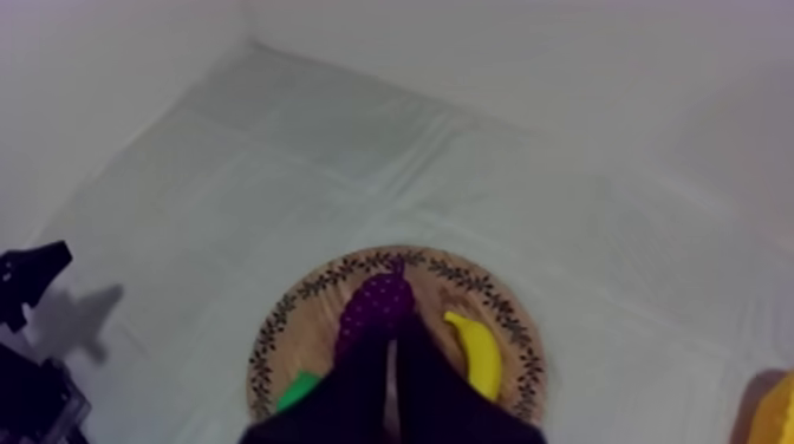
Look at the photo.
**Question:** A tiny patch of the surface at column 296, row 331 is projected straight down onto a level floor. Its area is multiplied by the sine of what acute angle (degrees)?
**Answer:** 88

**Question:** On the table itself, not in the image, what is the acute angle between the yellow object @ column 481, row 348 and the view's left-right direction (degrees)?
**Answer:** 75

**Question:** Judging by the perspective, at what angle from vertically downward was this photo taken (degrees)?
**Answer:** 37

